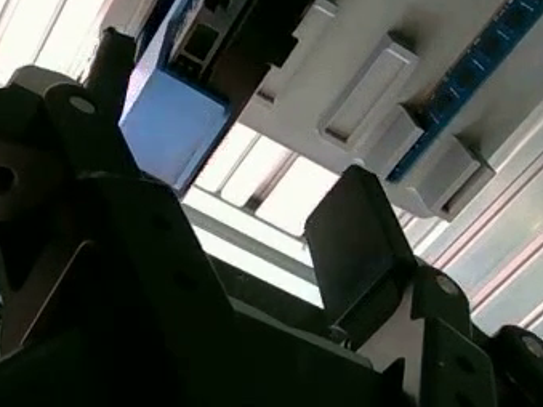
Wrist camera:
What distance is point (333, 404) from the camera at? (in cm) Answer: 8.4
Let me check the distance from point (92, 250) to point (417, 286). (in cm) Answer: 6.3
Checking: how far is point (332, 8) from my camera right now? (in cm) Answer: 28.3
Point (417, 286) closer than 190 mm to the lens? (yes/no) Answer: yes
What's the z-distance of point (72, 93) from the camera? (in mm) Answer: 107
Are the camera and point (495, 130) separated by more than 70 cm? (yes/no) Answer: no
